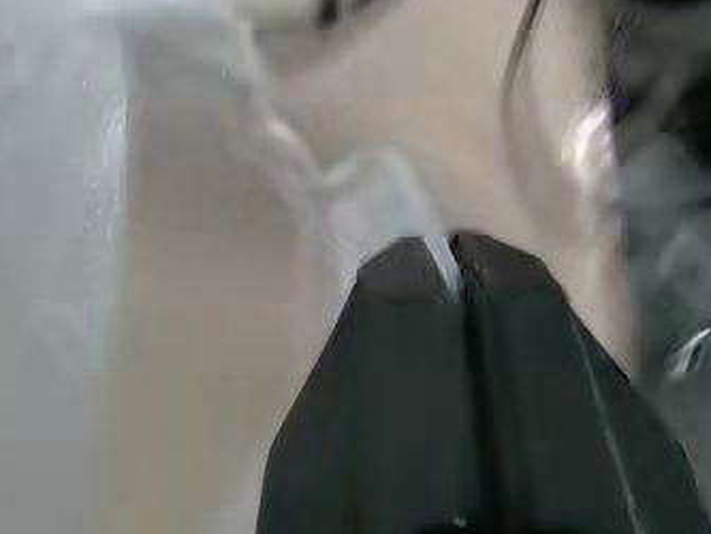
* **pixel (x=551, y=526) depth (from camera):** 6cm
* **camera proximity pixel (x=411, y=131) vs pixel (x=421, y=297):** pixel (x=421, y=297)
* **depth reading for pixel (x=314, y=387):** 7cm
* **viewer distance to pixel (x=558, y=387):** 6cm
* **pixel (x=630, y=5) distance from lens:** 21cm
